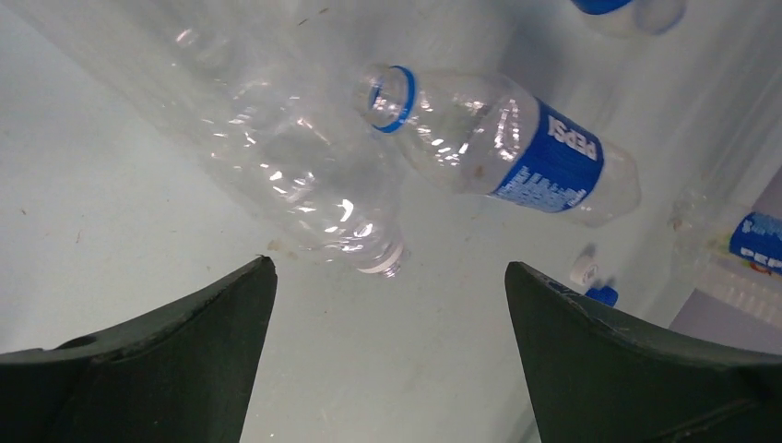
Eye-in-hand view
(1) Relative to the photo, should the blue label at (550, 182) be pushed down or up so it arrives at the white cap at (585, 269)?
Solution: down
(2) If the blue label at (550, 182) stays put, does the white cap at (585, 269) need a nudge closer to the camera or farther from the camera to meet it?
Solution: closer
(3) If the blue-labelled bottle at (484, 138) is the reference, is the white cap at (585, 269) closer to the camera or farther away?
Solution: farther
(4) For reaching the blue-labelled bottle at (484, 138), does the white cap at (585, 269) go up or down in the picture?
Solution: up
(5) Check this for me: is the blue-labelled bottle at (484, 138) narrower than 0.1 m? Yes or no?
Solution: yes
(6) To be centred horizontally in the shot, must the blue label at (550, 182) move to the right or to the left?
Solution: left
